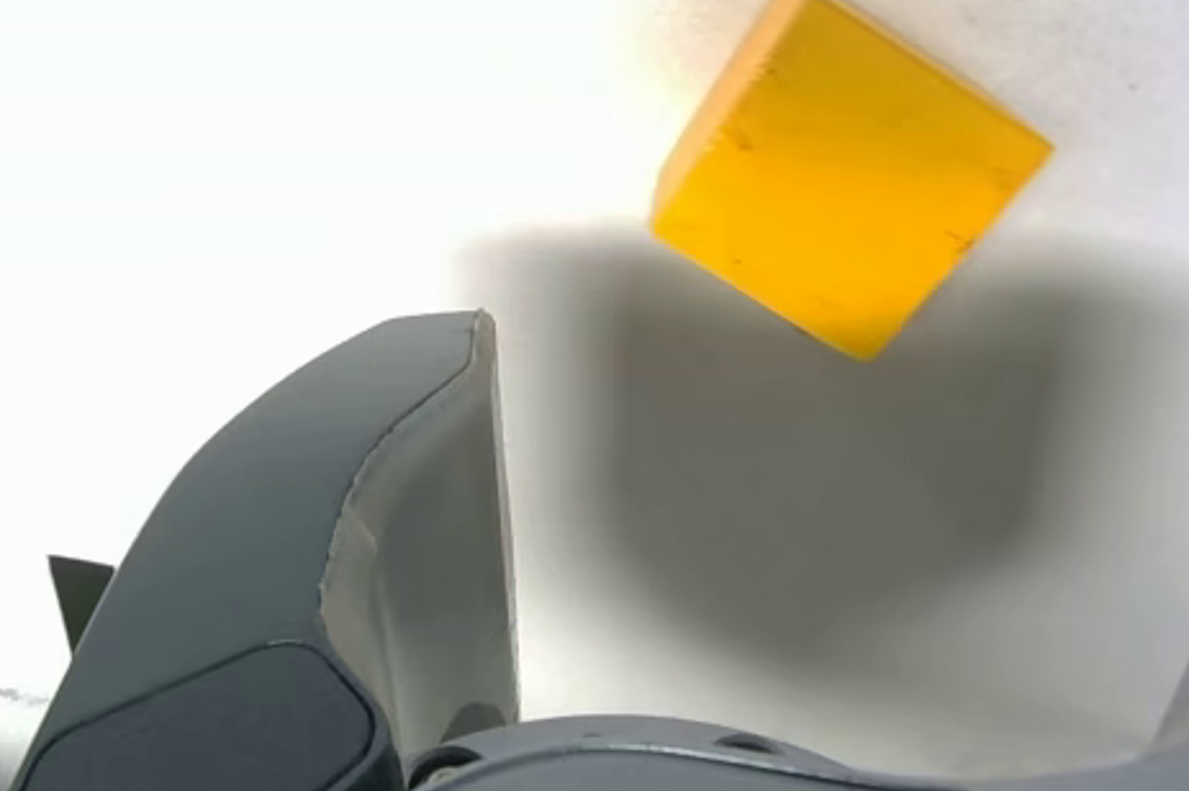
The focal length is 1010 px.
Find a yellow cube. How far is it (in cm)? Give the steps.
Position in the image: (848, 163)
Edges: (758, 299), (923, 57)
Apparent span = √((923 − 758)² + (299 − 57)²) = 293 px
Real span ≈ 4.0 cm
Distance = focal length × real span / apparent span = 1010 × 4.0 / 293 = 13.8 cm
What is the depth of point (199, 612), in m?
0.078
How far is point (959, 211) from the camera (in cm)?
14.2
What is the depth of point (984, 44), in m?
0.166
